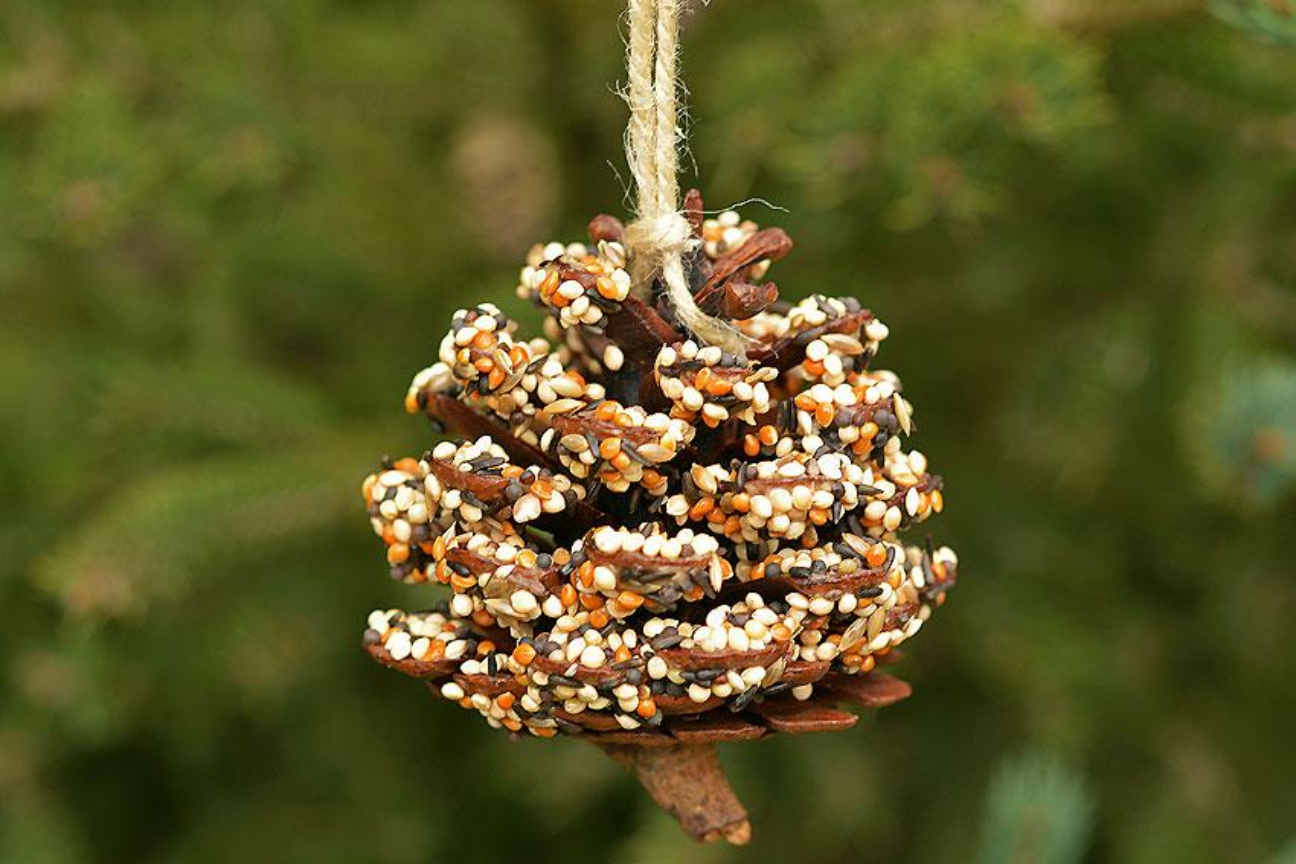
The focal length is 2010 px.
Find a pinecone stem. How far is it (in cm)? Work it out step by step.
Location: (688, 788)
Opposite edges: (599, 744), (750, 835)
Apparent span = √((750 − 599)² + (835 − 744)²) = 176 px
True span ≈ 2.3 cm
Depth = focal length × true span / apparent span = 2010 × 2.3 / 176 = 26.3 cm
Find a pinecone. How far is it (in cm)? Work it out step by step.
Location: (660, 515)
Opposite edges: (372, 524), (939, 506)
Apparent span = √((939 − 372)² + (524 − 506)²) = 567 px
True span ≈ 7.0 cm
Depth = focal length × true span / apparent span = 2010 × 7.0 / 567 = 24.8 cm
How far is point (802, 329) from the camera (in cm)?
25.8
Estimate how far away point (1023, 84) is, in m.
0.33
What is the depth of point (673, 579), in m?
0.24
